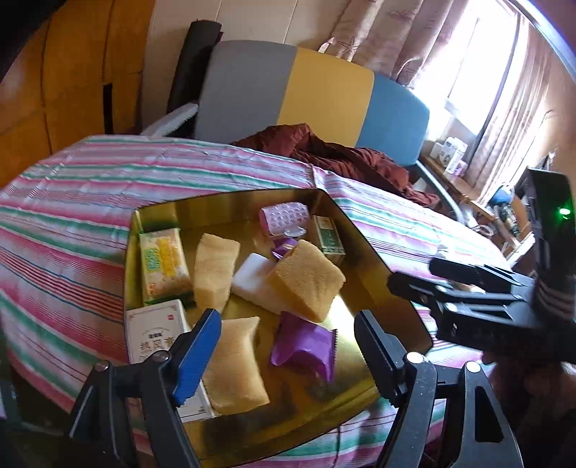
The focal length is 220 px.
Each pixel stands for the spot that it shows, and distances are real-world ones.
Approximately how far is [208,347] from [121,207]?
320mm

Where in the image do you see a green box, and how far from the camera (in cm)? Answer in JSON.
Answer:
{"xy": [325, 234], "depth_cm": 29.2}

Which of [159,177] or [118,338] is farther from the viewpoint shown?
[159,177]

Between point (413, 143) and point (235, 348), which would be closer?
point (235, 348)

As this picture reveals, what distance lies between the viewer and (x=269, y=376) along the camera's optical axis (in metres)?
0.190

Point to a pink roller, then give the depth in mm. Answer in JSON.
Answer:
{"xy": [284, 215], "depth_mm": 299}

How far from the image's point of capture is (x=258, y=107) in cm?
81.5

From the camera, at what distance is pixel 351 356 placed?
0.222m

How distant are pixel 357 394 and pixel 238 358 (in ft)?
0.456

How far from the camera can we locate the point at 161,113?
38.81 inches

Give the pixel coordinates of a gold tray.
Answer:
[389,298]

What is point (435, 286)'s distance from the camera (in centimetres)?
12.1

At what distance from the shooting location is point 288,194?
316 millimetres

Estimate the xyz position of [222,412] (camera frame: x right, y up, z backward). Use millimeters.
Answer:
(-43, -109, -117)

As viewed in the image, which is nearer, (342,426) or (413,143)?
(342,426)

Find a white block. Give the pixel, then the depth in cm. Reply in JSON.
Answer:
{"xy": [251, 277], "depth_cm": 23.6}

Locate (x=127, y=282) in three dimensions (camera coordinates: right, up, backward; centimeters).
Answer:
(-14.6, -2.8, -16.5)

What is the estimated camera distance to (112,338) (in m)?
0.164

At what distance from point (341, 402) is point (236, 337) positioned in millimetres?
130

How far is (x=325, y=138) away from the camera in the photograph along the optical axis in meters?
0.906

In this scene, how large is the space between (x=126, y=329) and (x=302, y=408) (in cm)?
17.2
